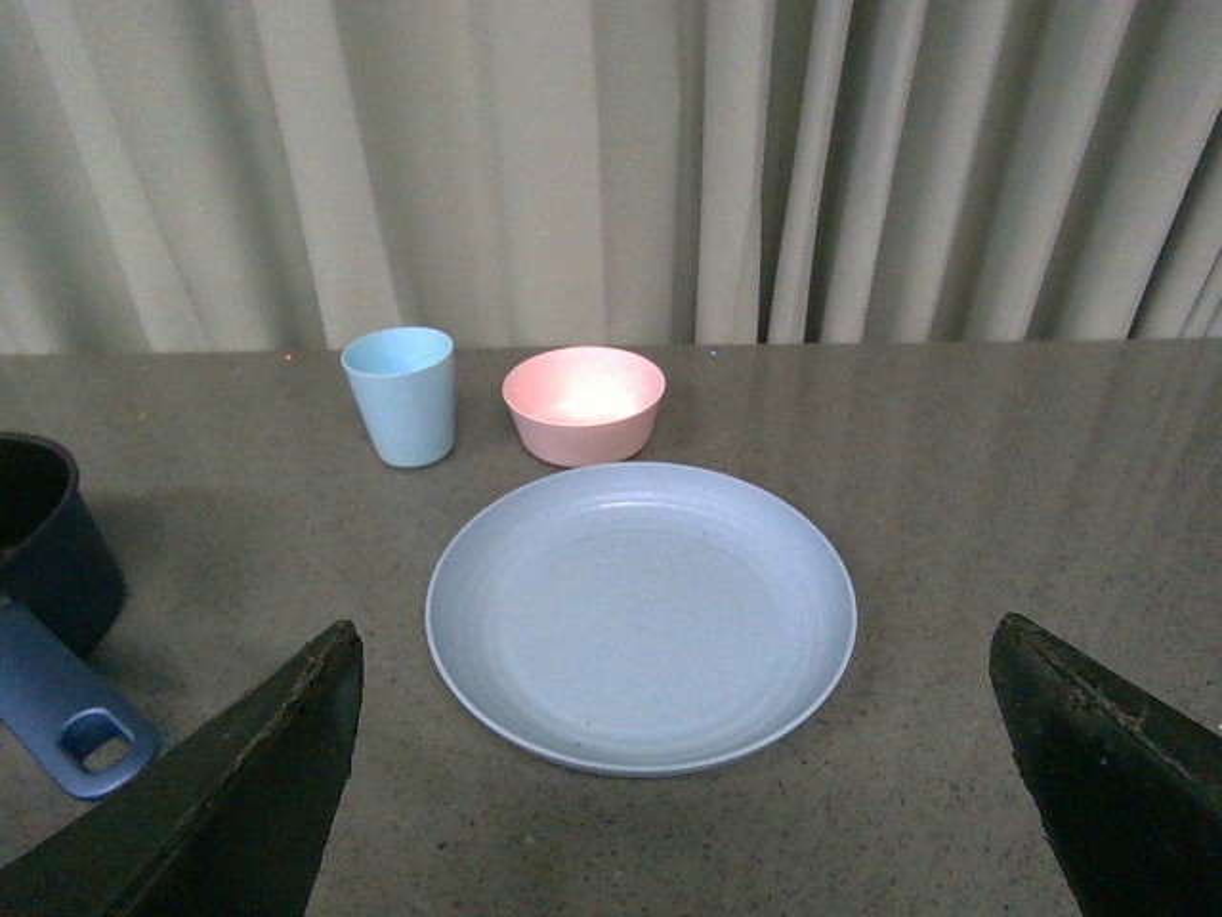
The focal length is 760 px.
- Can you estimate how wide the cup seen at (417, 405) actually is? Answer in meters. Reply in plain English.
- Approximately 0.065 meters.
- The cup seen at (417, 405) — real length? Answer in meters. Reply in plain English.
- 0.103 meters or so.
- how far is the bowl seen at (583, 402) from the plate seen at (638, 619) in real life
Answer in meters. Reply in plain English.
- I'd say 0.238 meters.
